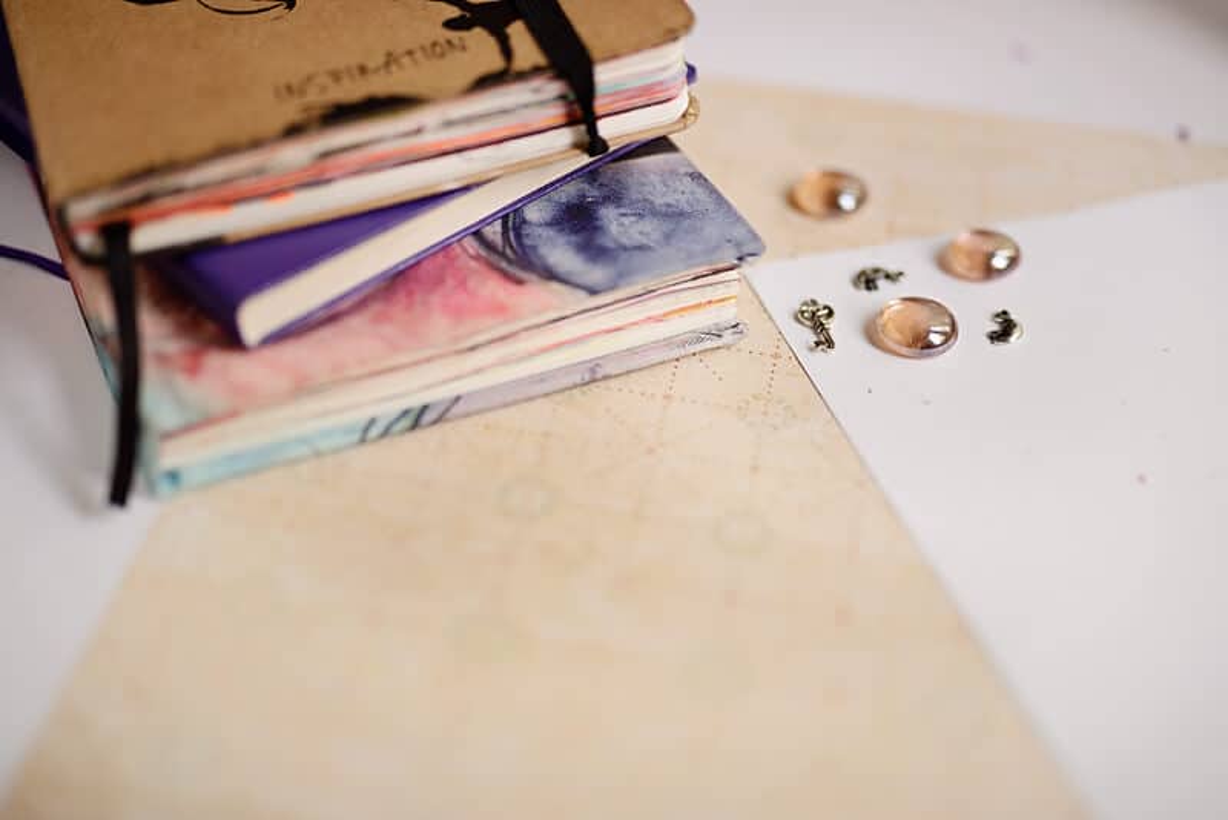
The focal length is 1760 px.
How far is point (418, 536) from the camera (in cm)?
40.3
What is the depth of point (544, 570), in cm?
39.9
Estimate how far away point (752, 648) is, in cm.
38.8
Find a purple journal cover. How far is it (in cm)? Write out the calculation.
Location: (306, 251)
Endpoints: (186, 292), (633, 145)
Size in pixels = √((633 − 186)² + (292 − 145)²) = 471 px
True size ≈ 10.5 cm
Distance = focal length × true size / size in pixels = 1760 × 10.5 / 471 = 39.2 cm
